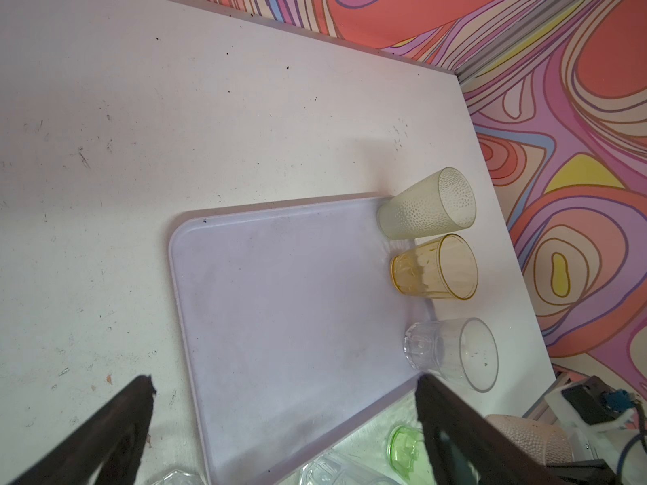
Say whether the tray at pixel x=296, y=315 is less than 50 cm from the pincer tips. (Y/N) -> Y
